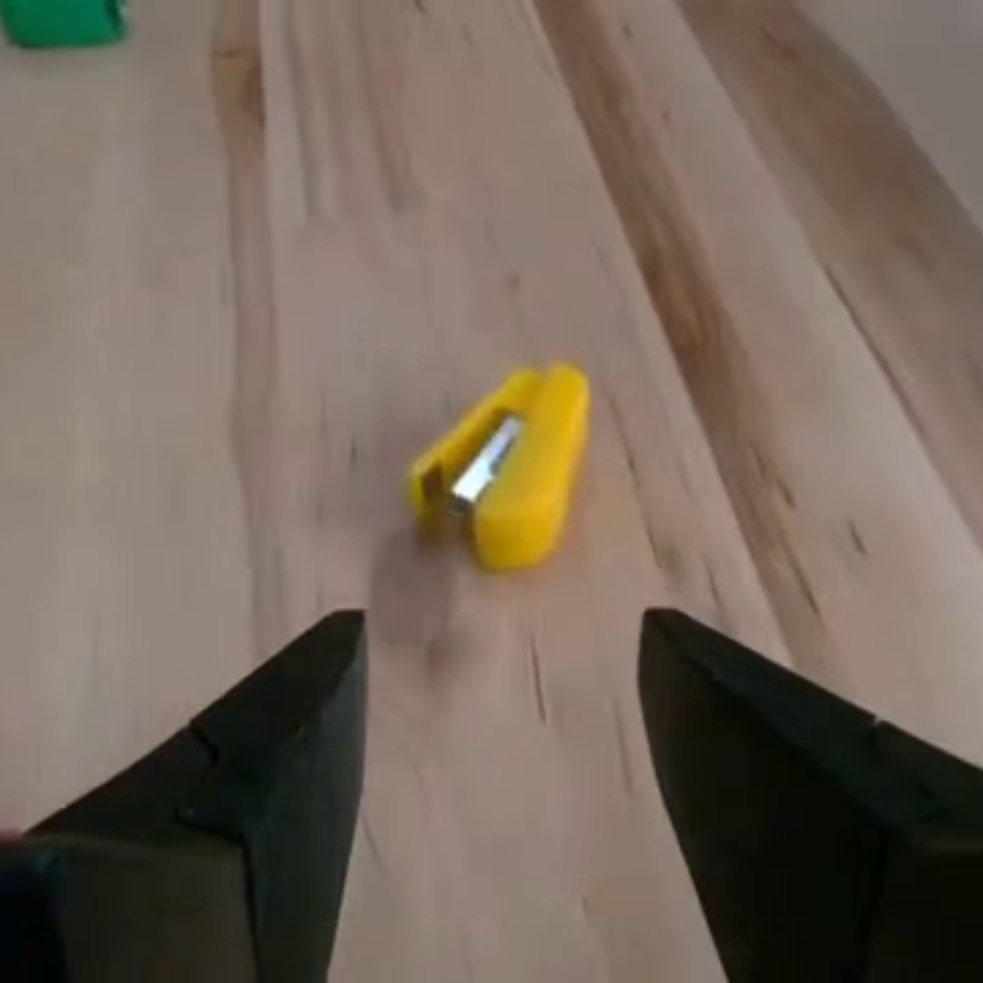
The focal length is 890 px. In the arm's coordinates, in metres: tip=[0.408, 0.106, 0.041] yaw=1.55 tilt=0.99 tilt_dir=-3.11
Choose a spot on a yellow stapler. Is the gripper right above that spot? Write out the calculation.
Yellow stapler: at (503, 465)
Spot straight below the gripper: (521, 775)
Error right in the picture ≈ -0.001 m
Error up in the picture ≈ 0.051 m
Picture right, in the arm's axes = (cos(yaw), sin(yaw)) = (cos(1.55), sin(1.55)) = (0.021, 1.000)
Picture up, in the arm's axes = (-sin(yaw), cos(yaw)) = (-1.000, 0.021)
Move = error right × picture right + error up × picture up = -0.001 × (0.021, 1.000) + 0.051 × (-1.000, 0.021) = (-0.051, 0.000) m
Target = tip + move = (0.408, 0.106) + (-0.051, 0.000) = (0.357, 0.106) m
Distance to move = √((-0.051)² + 0.000²) = 0.051 m
Lined up (within 0.02 m)? 0.051 ≥ 0.02, so no
